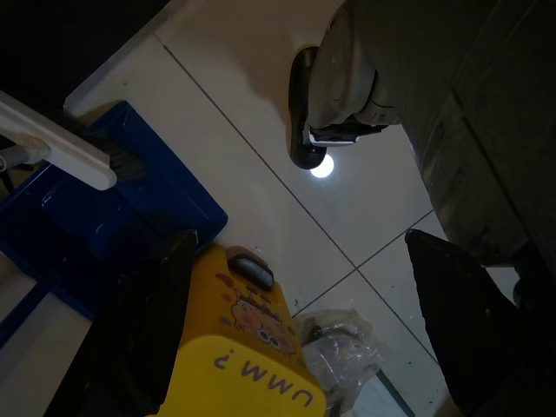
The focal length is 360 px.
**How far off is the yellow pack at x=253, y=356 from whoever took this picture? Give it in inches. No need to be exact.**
18 in.

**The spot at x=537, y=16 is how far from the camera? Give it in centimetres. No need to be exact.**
10 cm.

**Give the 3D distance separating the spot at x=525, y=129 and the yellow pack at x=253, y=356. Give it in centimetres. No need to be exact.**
43 cm.

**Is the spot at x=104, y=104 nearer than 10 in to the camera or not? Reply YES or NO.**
NO.

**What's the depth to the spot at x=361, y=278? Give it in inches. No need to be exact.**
29 in.

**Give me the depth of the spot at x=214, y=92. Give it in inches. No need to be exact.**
24 in.

